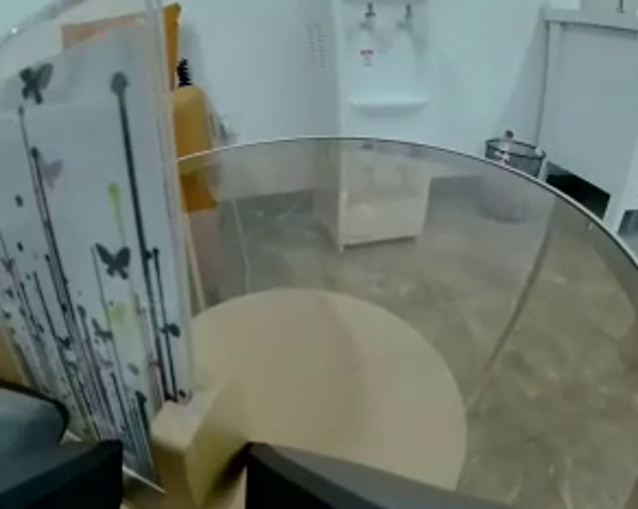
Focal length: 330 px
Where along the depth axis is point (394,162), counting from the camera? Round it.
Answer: The camera is 20 inches from point (394,162).
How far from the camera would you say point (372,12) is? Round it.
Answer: It's about 30 inches away.
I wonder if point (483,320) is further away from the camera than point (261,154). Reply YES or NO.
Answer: NO
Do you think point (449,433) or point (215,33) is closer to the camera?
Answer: Point (449,433) is closer.
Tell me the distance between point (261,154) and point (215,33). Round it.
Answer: 27 inches or so.
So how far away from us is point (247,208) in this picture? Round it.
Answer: Its depth is about 21 inches.
